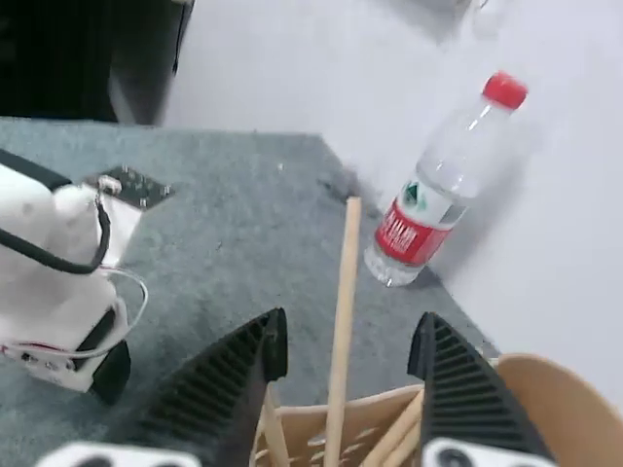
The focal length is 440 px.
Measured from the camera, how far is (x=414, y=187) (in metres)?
0.387

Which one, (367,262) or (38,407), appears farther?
(367,262)

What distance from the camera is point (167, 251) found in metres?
0.385

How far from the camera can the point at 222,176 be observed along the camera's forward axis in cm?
48.2

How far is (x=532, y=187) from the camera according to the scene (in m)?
0.388

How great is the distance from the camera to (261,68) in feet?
2.262

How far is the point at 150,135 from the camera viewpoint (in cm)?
49.0

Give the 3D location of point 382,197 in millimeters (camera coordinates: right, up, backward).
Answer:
(89, 38, -530)

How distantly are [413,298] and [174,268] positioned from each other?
23.2cm

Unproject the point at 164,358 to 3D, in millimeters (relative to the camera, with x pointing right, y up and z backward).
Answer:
(-102, -92, -317)

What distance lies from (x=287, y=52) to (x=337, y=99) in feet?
0.423

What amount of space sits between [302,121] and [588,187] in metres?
0.378

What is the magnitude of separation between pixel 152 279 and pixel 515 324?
1.077 ft

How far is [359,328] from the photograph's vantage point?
1.295ft

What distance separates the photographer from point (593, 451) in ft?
0.571

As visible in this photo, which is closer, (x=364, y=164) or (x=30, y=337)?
(x=30, y=337)

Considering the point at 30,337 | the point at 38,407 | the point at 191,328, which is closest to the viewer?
the point at 30,337
